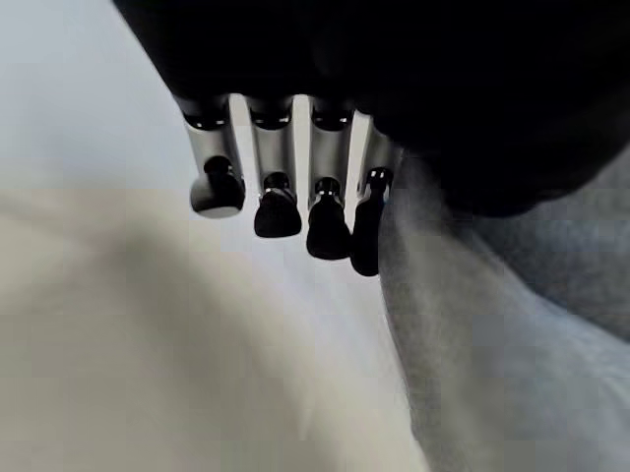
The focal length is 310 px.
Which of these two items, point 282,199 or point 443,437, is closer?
point 443,437

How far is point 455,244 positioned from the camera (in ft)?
0.25

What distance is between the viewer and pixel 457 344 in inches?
2.88

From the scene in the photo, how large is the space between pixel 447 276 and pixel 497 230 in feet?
0.06

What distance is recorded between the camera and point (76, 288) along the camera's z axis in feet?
0.42

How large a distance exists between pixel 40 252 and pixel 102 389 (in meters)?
0.06

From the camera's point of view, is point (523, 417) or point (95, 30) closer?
point (523, 417)

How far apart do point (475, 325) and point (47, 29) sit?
26.1cm

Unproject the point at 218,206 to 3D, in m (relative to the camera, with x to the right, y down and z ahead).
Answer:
(-0.029, -0.013, 0.086)

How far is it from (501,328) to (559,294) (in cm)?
1.6

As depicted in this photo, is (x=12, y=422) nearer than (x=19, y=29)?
Yes

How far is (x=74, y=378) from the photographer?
4.48 inches

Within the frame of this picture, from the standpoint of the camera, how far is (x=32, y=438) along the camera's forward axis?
0.10 metres

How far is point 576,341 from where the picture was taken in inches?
2.59

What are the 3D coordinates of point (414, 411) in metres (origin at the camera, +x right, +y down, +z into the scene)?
(0.025, 0.043, 0.084)

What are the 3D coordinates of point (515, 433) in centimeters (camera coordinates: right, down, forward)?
(3.8, 3.5, 6.1)

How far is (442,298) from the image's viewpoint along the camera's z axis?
0.248 ft

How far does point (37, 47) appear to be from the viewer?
16.5 centimetres

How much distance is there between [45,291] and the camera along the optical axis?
0.391 feet

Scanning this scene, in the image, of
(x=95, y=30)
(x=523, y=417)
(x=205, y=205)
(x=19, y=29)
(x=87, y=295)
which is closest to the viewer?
(x=523, y=417)

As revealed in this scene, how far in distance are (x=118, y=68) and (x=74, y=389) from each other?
0.20 m

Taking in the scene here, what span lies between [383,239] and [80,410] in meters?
0.12

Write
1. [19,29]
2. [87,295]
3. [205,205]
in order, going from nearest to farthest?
1. [205,205]
2. [87,295]
3. [19,29]
